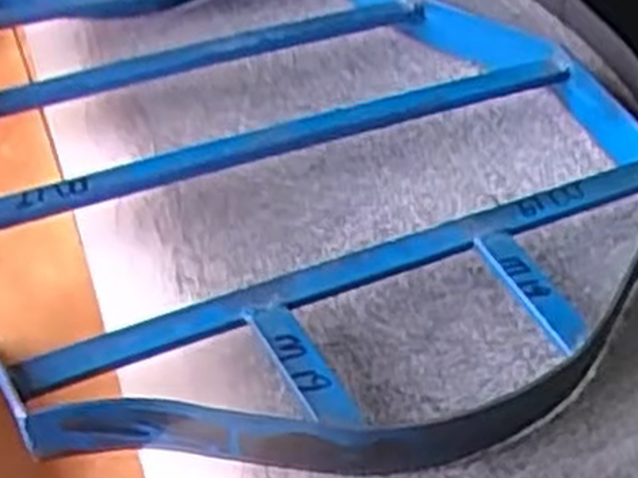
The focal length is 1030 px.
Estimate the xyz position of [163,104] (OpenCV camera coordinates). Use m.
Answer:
(-0.102, -0.087, 0.687)

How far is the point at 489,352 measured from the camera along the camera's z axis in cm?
51.2

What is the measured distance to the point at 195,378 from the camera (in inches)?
19.96

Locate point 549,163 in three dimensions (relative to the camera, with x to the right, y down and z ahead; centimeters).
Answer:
(14.2, -4.6, 63.9)

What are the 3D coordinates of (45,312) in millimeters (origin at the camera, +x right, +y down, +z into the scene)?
(-170, 46, 638)

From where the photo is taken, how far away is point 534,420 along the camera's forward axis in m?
0.47

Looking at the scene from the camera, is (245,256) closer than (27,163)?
Yes

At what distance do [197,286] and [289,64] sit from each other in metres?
0.22

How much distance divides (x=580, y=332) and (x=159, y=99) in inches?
13.15

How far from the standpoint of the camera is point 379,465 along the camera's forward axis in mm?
442

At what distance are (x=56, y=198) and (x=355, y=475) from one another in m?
0.23

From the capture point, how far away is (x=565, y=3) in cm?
76.4

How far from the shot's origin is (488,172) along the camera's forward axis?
628 millimetres

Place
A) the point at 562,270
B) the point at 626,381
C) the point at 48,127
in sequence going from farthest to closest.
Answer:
the point at 48,127, the point at 562,270, the point at 626,381

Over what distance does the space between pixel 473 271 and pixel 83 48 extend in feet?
1.17

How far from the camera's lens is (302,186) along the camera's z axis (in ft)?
2.02

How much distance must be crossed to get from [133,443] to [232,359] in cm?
7.3

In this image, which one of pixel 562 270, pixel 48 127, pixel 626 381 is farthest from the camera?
pixel 48 127

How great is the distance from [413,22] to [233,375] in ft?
1.08

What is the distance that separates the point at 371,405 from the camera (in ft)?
1.60

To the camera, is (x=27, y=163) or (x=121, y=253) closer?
(x=121, y=253)

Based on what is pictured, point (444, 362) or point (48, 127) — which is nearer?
point (444, 362)

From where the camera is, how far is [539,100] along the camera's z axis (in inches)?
26.46
